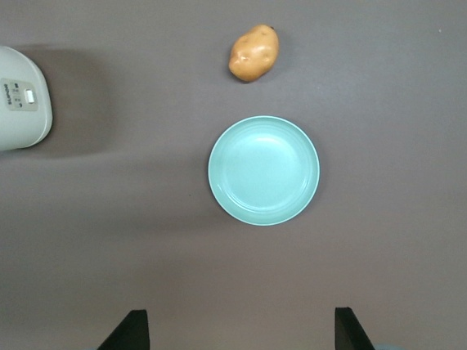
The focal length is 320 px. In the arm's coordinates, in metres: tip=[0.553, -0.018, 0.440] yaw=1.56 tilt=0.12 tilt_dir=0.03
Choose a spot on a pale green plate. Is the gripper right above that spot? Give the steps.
Pale green plate: at (264, 171)
Spot straight below the gripper: (258, 168)
Gap right in the picture ≈ 0.011 m
Gap up in the picture ≈ -0.006 m
Picture right, in the arm's axes = (cos(yaw), sin(yaw)) = (cos(1.56), sin(1.56)) = (0.011, 1.000)
Picture up, in the arm's axes = (-sin(yaw), cos(yaw)) = (-1.000, 0.011)
Move = gap right * picture right + gap up * picture up = 0.011 * (0.011, 1.000) + (-0.006) * (-1.000, 0.011) = (0.006, 0.011) m
Goal = tip + move = (0.553, -0.018) + (0.006, 0.011) = (0.559, -0.007) m
Distance to move = sqrt(0.006^2 + 0.011^2) = 0.013 m
Lined up (within 0.02 m)? 0.013 < 0.02, so yes
